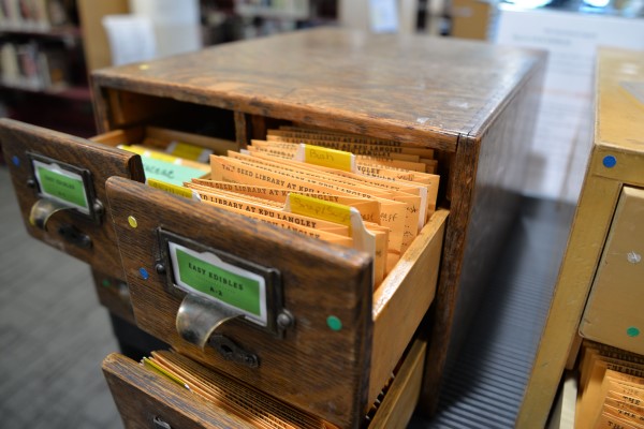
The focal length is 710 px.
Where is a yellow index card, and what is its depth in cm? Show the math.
Location: (320, 209)
Endpoints: (288, 201), (350, 217)
Span in the image = √((350 − 288)² + (217 − 201)²) = 64 px
True span ≈ 4.0 cm
Depth = focal length × true span / span in the image = 710 × 4.0 / 64 = 44.4 cm
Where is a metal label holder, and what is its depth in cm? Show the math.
Location: (211, 308)
Endpoints: (157, 268), (291, 325)
Span in the image = √((291 − 157)² + (325 − 268)²) = 146 px
True span ≈ 9.0 cm
Depth = focal length × true span / span in the image = 710 × 9.0 / 146 = 43.8 cm
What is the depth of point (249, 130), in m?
0.578
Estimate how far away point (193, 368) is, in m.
0.509
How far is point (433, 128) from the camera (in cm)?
48.5
